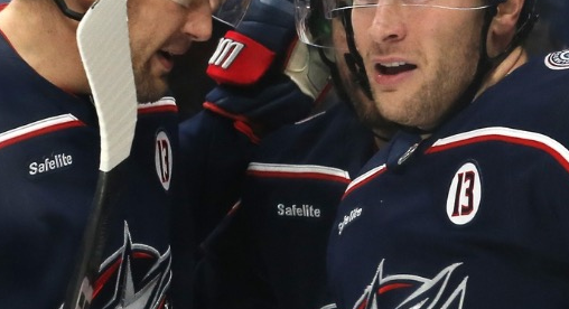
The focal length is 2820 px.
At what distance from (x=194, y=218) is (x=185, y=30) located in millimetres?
549

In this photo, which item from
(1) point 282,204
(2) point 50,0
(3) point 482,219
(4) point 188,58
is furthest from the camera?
(4) point 188,58

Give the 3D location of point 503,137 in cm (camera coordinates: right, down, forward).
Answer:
(24, -2, 310)

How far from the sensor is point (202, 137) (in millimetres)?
4323

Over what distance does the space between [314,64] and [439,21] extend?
3.37 feet

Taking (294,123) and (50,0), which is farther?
(294,123)

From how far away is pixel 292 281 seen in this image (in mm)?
4325

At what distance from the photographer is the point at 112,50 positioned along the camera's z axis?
3.20 metres

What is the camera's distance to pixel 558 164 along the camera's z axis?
2.92m

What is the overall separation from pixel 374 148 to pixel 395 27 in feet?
2.75

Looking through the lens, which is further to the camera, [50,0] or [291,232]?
[291,232]

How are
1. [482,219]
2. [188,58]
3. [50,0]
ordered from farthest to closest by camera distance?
[188,58]
[50,0]
[482,219]

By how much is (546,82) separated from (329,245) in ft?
1.99

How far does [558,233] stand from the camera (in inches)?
115

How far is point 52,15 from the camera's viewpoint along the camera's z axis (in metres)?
3.62

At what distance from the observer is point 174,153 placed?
13.4 ft

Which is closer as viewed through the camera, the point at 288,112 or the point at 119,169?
the point at 119,169

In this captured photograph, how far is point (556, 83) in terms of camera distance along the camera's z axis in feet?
10.1

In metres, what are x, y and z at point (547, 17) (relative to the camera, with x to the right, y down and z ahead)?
(0.45, -0.23, 4.82)

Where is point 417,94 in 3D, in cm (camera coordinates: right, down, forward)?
(16, -7, 339)

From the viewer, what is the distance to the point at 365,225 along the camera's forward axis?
342cm

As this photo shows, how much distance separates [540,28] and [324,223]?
0.76 meters

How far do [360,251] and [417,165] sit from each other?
0.44 ft
